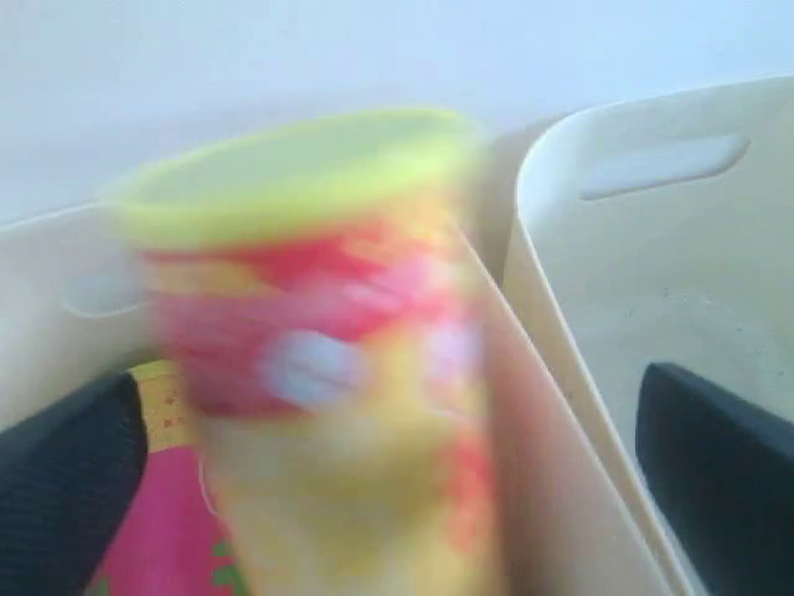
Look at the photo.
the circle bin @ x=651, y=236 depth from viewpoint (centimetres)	29.3
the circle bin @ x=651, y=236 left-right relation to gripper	right
